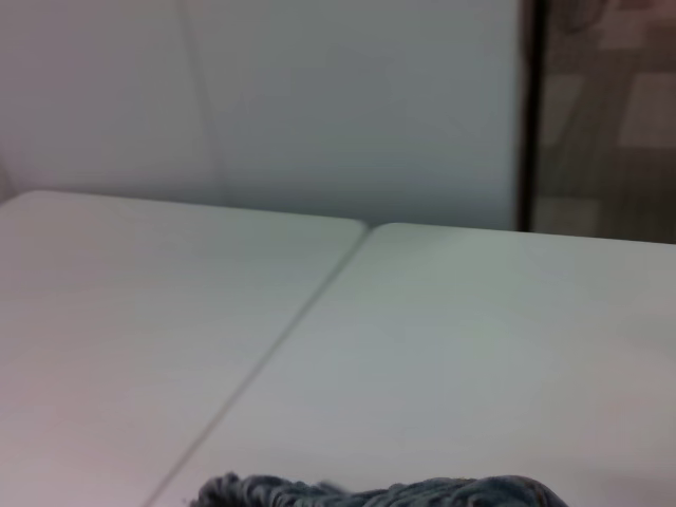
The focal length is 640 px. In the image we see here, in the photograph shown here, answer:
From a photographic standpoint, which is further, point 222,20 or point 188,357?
point 222,20

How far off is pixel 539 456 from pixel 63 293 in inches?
21.63

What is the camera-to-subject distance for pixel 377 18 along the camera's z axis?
0.677m

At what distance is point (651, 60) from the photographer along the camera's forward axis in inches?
102.40

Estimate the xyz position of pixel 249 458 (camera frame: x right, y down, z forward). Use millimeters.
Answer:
(-61, 152, 488)

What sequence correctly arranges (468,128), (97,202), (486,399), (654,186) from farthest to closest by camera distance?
(654,186)
(97,202)
(468,128)
(486,399)

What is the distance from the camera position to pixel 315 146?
788 mm

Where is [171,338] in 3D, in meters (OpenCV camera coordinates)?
(-0.157, 0.080, 0.636)

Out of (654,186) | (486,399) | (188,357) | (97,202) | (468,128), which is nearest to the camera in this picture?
(486,399)

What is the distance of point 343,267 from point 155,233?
0.285m

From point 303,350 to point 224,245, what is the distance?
24.3 cm

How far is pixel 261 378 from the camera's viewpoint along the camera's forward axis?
563 millimetres

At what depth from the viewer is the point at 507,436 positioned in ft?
1.528

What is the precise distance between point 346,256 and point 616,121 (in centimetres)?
183.1

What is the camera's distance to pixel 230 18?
2.431 feet

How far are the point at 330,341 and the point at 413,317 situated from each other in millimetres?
82

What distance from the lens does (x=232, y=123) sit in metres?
0.816

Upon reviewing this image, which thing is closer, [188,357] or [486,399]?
[486,399]

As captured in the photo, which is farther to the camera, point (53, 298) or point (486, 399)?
point (53, 298)

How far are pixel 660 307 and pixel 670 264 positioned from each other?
7.0 cm

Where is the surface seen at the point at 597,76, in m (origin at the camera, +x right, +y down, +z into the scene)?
(1.053, -0.715, 2.570)

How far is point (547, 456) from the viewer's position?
0.445 m

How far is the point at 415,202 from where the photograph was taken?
778 millimetres
